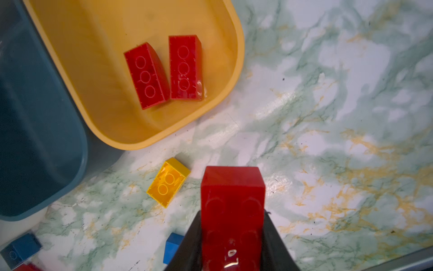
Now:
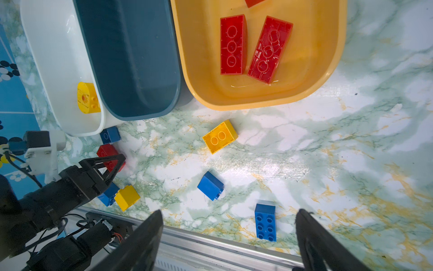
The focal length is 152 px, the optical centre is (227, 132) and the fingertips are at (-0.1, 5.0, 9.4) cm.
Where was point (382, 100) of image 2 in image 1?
[307, 75]
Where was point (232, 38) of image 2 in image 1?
[143, 68]
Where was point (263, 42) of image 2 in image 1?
[175, 61]
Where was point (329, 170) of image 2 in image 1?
[297, 163]
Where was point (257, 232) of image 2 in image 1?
out of view
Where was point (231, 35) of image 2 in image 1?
[141, 66]
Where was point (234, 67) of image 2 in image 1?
[155, 96]
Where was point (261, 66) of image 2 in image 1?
[182, 84]
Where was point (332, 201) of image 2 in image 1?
[316, 197]
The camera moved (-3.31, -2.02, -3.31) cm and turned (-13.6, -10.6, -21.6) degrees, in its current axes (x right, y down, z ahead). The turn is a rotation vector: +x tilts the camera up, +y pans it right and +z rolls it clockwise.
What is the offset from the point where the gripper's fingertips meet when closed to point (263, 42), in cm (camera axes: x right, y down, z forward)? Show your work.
Same point in image 1: (175, 61)
Lens distortion: small
Without the rotation = (175, 61) rotated by (13.6, 10.6, 21.6) degrees = (239, 3)
Parallax in y = 3 - 42 = -39 px
Pixels from centre = 3 - 132 = -129 px
Depth = (focal length × move down - pixels from centre × move ahead) / parallax = (152 × (-2.02) - (-129) × (-3.31)) / (-39) = (-307.04 - 426.99) / (-39) = -734.03 / (-39) = 18.8 cm
Right of the camera ≈ 4.4 cm
Down from the camera ≈ -10.4 cm
From the fingertips = (right, down, depth) - fingertips = (4.4, -10.4, 18.8) - (-0.1, 5.0, 9.4) = (4.5, -15.4, 9.4) cm
Between the fingers? no
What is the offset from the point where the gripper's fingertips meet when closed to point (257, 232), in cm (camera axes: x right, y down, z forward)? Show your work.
Same point in image 1: out of view, so can't triangulate
Depth by eye ≈ 25.3 cm
Right of the camera ≈ 4.9 cm
Down from the camera ≈ 15.6 cm
From the fingertips = (right, down, depth) - fingertips = (4.9, 15.6, 25.3) - (-0.1, 5.0, 9.4) = (5.0, 10.6, 15.9) cm
Between the fingers? no
